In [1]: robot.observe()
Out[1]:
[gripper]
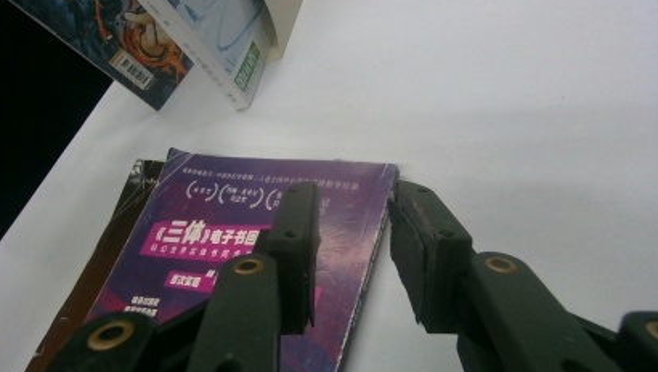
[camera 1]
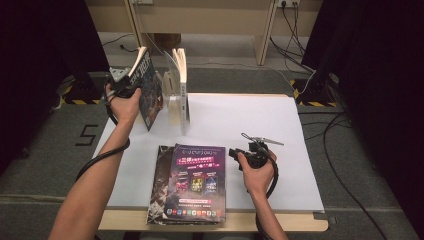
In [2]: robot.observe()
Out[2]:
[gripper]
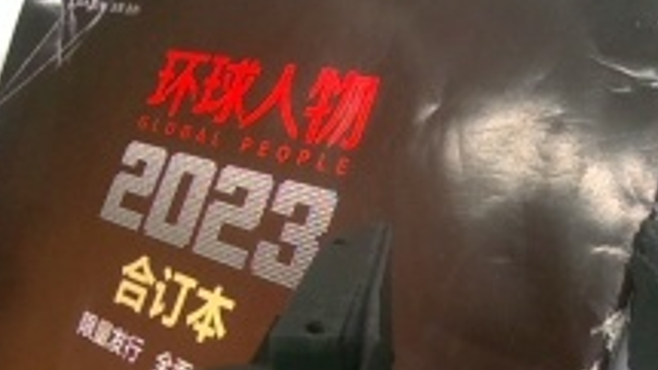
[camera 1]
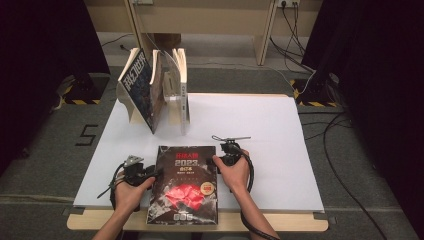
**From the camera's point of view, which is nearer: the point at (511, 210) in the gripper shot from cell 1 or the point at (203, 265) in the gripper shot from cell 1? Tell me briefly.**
The closer one is the point at (511, 210) in the gripper shot from cell 1.

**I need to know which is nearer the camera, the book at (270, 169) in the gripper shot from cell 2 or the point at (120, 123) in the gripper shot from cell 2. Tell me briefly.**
That would be the book at (270, 169) in the gripper shot from cell 2.

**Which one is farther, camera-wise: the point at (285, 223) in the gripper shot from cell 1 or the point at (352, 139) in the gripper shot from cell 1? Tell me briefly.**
The farther one is the point at (352, 139) in the gripper shot from cell 1.

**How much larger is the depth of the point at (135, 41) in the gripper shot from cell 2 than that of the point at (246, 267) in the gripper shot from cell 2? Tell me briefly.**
Approximately 5.5 centimeters.

